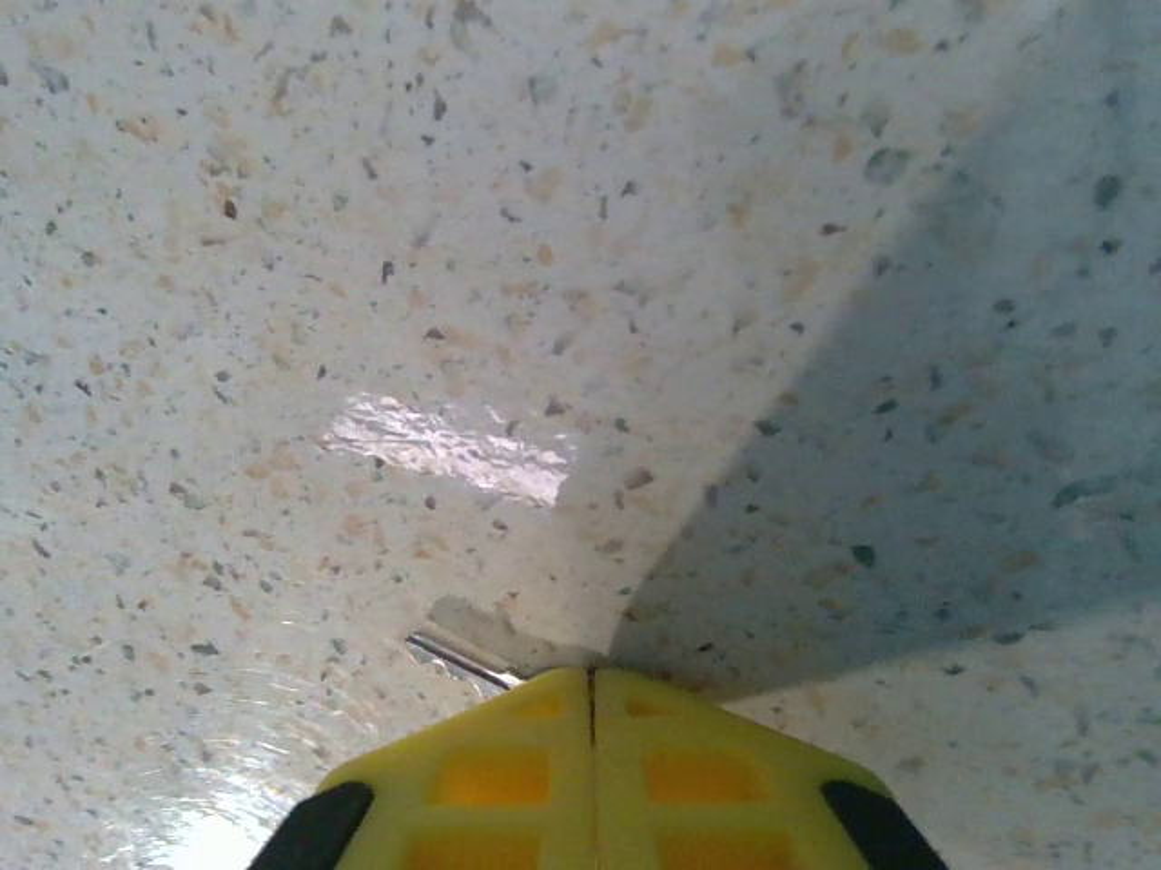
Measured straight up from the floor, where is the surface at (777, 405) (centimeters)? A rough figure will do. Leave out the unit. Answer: 0
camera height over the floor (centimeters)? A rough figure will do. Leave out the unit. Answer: 7
